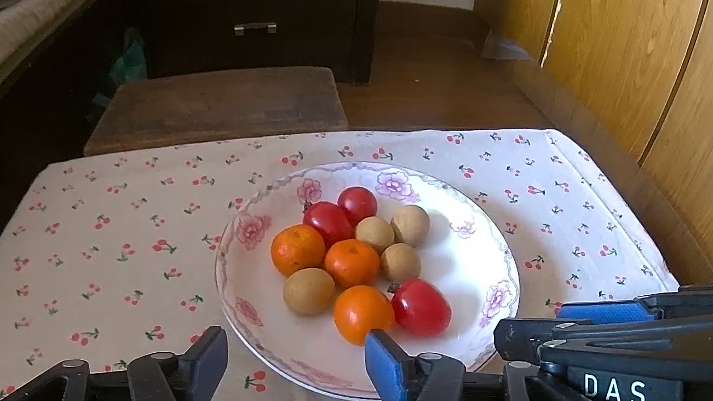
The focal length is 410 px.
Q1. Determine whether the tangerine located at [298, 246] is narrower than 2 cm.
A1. nope

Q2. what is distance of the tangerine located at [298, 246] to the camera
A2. 24.6 cm or so.

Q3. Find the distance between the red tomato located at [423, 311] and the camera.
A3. 21.9 cm, roughly.

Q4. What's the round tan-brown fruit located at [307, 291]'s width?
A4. About 3.0 cm, judging by the image.

